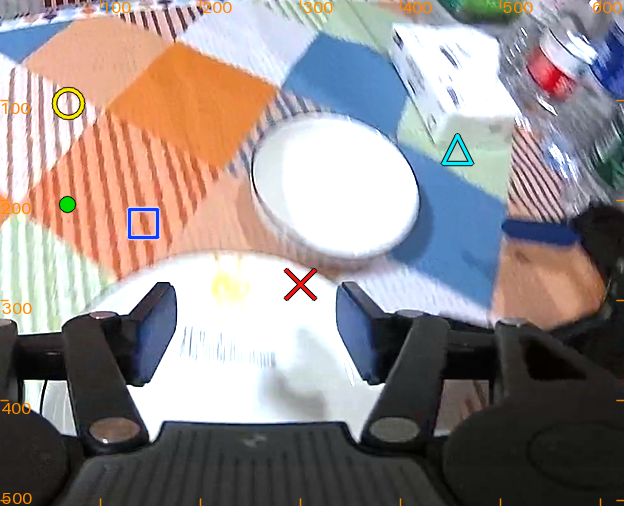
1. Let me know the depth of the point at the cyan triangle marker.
~44.9 centimeters.
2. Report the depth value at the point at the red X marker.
~28.5 centimeters.
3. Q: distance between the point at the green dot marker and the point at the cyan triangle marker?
~35.8 centimeters.
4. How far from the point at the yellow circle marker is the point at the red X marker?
~27.0 centimeters.
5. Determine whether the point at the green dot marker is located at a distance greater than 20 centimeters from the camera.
Yes.
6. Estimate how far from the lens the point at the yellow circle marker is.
~37.0 centimeters.
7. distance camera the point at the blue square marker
~33.3 centimeters.
